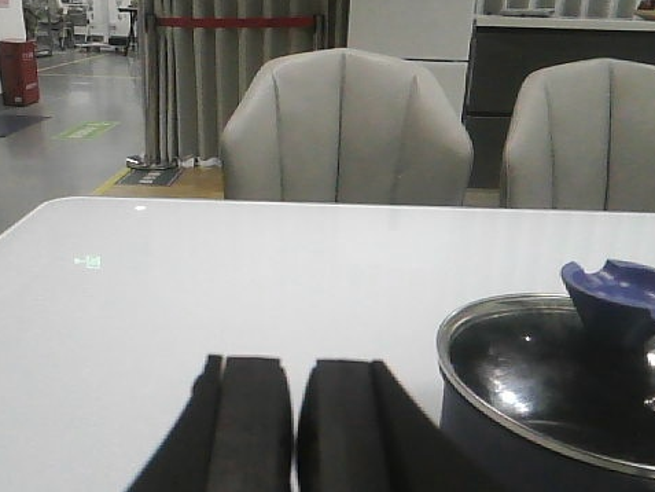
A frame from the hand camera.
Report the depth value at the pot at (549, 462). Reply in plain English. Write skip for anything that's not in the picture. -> About 29.1cm from the camera.
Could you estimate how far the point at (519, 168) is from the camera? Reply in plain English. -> That's 124.6cm.
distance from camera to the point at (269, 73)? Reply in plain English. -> Its depth is about 134.1cm.
